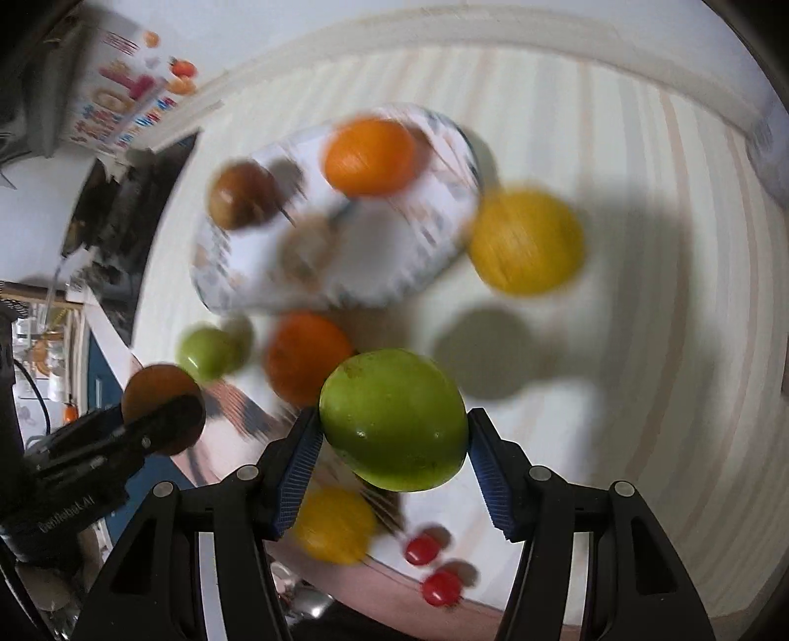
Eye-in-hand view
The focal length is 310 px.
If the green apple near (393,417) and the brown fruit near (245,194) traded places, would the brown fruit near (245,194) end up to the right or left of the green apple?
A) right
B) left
A
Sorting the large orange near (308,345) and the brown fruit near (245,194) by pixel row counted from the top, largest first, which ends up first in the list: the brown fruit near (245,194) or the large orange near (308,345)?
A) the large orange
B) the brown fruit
A
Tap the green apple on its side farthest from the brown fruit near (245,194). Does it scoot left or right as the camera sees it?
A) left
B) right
A
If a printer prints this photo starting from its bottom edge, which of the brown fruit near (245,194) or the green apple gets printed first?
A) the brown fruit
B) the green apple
B
